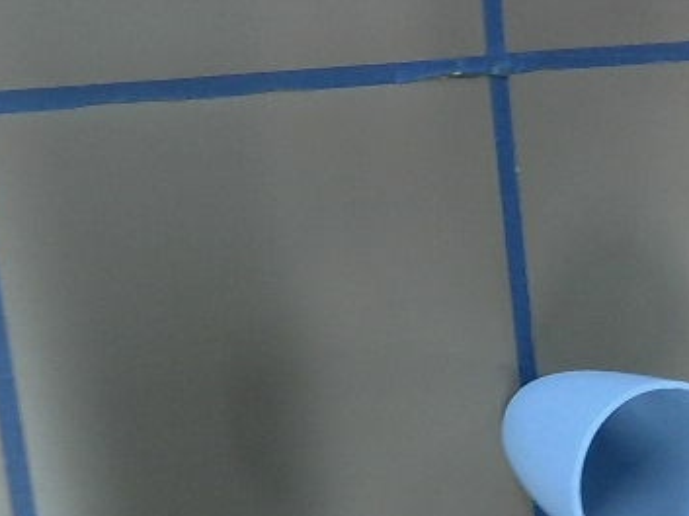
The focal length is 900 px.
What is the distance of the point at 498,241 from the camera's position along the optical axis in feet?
1.435

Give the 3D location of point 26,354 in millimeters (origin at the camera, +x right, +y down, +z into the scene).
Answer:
(-139, 42, 396)

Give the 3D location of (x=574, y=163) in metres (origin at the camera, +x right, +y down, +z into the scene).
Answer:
(0.113, -0.046, 0.444)

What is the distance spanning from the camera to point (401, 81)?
1.399 feet

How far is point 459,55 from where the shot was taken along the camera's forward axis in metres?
0.432

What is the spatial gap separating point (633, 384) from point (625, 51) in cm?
18.4

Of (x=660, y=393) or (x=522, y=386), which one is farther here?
(x=522, y=386)

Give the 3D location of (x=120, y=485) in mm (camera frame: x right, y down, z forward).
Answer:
(-101, 102, 405)

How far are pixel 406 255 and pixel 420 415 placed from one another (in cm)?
7.7

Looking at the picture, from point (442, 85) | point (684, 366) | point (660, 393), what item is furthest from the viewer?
point (684, 366)

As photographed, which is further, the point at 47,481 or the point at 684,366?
the point at 684,366

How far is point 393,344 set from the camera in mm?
428

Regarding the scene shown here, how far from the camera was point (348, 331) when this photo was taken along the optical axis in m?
0.424

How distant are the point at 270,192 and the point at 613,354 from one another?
18.9 centimetres

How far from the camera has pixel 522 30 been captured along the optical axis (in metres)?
0.437

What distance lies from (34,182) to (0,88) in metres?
0.042

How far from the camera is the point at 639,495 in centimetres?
40.8

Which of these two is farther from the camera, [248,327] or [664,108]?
[664,108]

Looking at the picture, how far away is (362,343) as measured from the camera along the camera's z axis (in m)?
0.425

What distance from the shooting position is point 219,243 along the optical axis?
0.412 m

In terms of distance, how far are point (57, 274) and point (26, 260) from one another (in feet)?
0.047

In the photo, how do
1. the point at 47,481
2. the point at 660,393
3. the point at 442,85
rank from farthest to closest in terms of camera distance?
1. the point at 442,85
2. the point at 47,481
3. the point at 660,393

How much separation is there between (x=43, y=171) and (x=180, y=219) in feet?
0.202
